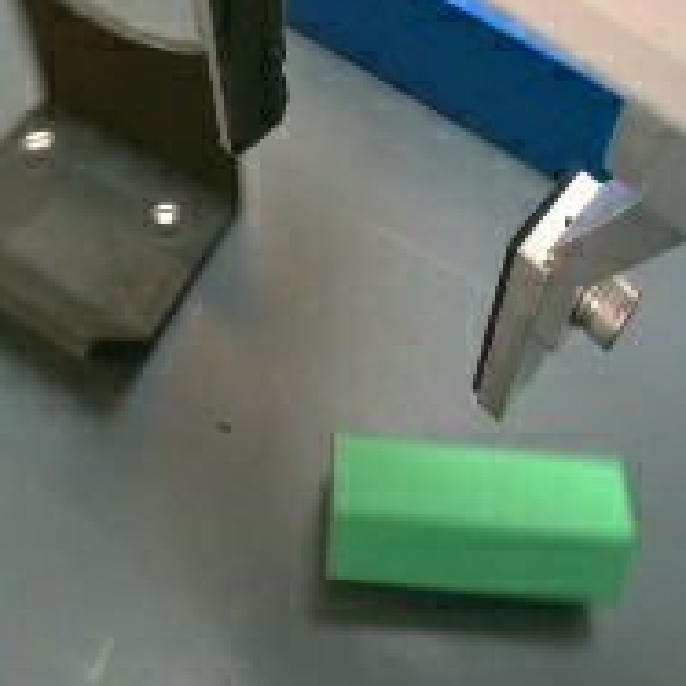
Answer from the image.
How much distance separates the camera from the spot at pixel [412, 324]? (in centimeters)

about 26.3 cm

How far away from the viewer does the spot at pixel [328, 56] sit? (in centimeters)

about 34.9 cm

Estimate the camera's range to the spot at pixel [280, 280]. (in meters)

about 0.267 m

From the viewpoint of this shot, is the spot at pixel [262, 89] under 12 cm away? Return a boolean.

false

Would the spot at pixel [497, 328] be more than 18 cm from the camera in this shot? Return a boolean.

false

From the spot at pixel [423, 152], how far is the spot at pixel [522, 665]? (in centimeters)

about 20.3 cm

